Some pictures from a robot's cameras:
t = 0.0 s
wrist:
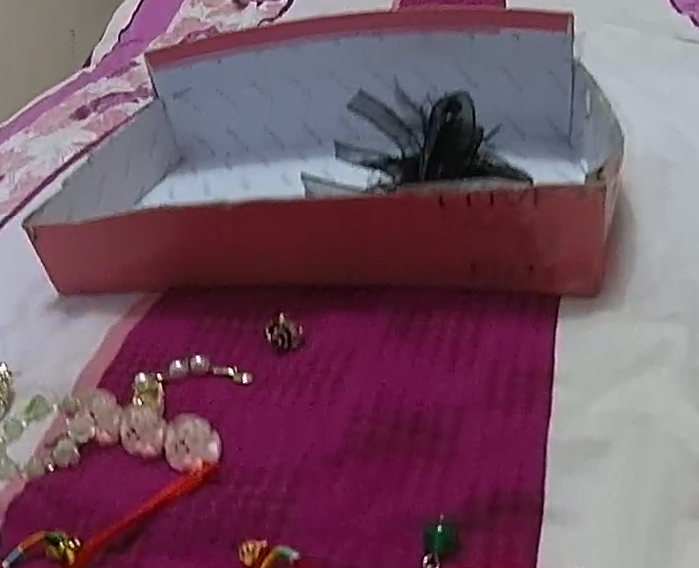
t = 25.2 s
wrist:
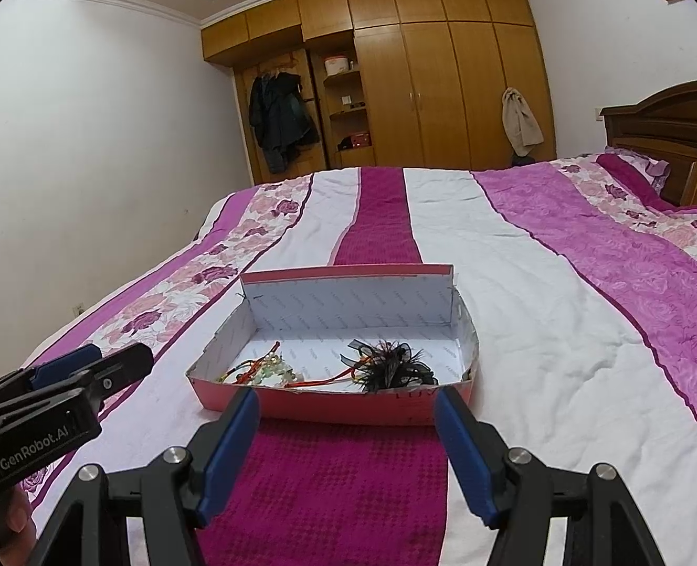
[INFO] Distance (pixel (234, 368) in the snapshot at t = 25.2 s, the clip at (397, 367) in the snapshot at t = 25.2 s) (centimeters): 20.5
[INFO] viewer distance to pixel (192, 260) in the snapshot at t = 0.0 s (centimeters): 25.8
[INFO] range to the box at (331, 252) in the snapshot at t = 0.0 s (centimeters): 23.9
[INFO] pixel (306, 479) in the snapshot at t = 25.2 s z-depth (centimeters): 21.3
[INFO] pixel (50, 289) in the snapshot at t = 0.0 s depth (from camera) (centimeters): 30.4
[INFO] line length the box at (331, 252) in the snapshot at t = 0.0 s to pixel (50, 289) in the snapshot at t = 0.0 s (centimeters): 17.0
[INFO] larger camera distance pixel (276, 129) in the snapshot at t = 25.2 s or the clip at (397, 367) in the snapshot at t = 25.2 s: pixel (276, 129) in the snapshot at t = 25.2 s
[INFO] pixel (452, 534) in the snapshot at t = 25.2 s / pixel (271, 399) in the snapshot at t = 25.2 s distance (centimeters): 18.4
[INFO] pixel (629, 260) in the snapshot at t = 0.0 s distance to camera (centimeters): 23.3
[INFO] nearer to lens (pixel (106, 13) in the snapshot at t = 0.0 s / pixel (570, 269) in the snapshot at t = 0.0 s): pixel (570, 269) in the snapshot at t = 0.0 s
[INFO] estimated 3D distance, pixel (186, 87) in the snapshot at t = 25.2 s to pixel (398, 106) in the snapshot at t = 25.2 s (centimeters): 180.2
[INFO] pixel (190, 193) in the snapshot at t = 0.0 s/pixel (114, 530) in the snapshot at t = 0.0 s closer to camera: pixel (114, 530) in the snapshot at t = 0.0 s
